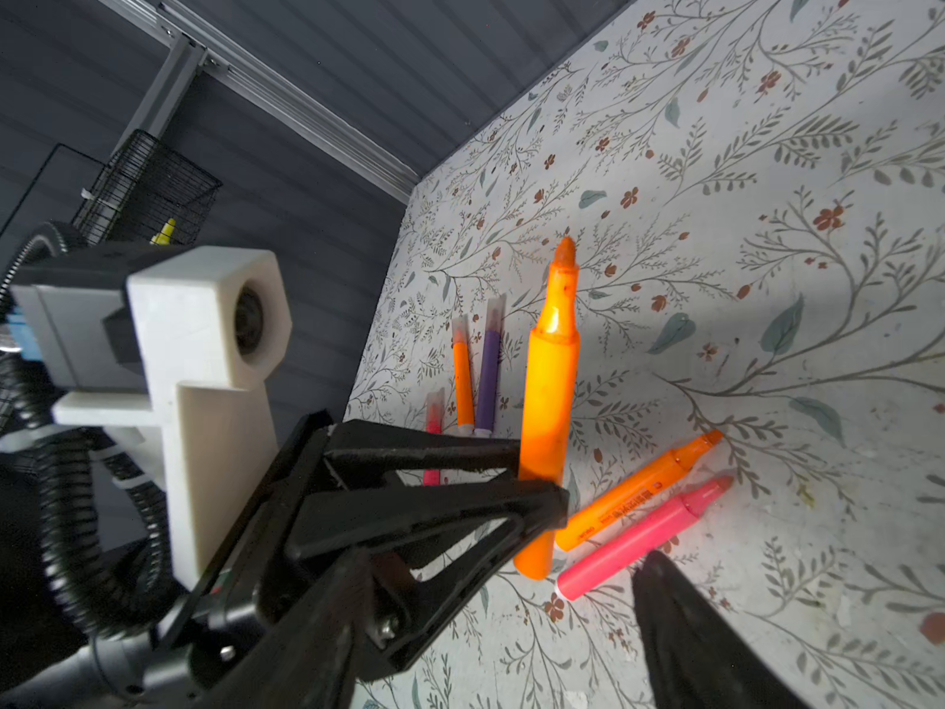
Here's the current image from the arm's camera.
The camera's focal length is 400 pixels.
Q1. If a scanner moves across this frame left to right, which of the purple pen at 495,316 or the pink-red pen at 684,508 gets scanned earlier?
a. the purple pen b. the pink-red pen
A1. a

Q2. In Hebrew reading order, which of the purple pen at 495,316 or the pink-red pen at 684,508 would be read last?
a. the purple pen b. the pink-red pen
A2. a

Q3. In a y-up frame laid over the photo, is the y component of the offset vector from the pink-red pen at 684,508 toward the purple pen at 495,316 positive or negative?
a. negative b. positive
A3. b

